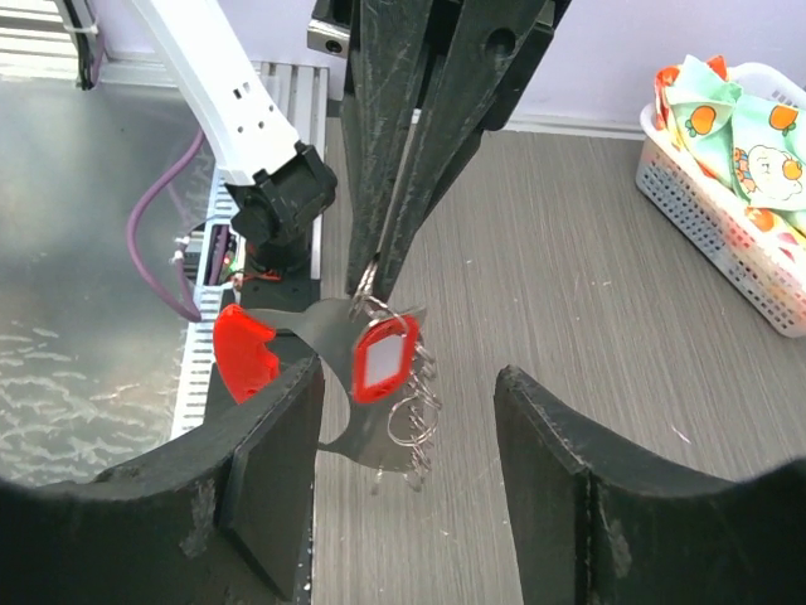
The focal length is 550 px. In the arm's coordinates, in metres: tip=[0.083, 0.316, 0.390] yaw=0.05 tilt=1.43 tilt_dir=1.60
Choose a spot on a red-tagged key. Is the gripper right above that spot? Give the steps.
Red-tagged key: at (233, 330)
Spot straight below the gripper: (343, 559)
Offset right in the image ≈ -0.060 m
Offset up in the image ≈ 0.040 m
Image right, in the arm's axes = (cos(yaw), sin(yaw)) = (cos(0.05), sin(0.05)) = (0.999, 0.050)
Image up, in the arm's axes = (-sin(yaw), cos(yaw)) = (-0.050, 0.999)
Move = offset right × image right + offset up × image up = -0.060 × (0.999, 0.050) + 0.040 × (-0.050, 0.999) = (-0.062, 0.037) m
New position = tip + move = (0.083, 0.316) + (-0.062, 0.037) = (0.021, 0.353) m
Length of the move = √((-0.062)² + 0.037²) = 0.072 m
Lined up (within 0.02 m)? 0.072 ≥ 0.02, so no
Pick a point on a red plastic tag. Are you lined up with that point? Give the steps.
Red plastic tag: at (382, 371)
Spot straight below the gripper: (343, 559)
Offset right in the image ≈ -0.004 m
Offset up in the image ≈ 0.013 m
Image right, in the arm's axes = (cos(yaw), sin(yaw)) = (cos(0.05), sin(0.05)) = (0.999, 0.050)
Image up, in the arm's axes = (-sin(yaw), cos(yaw)) = (-0.050, 0.999)
Move = offset right × image right + offset up × image up = -0.004 × (0.999, 0.050) + 0.013 × (-0.050, 0.999) = (-0.005, 0.013) m
New position = tip + move = (0.083, 0.316) + (-0.005, 0.013) = (0.078, 0.329) m
Length of the move = √((-0.005)² + 0.013²) = 0.014 m
Lined up (within 0.02 m)? 0.014 < 0.02, so yes
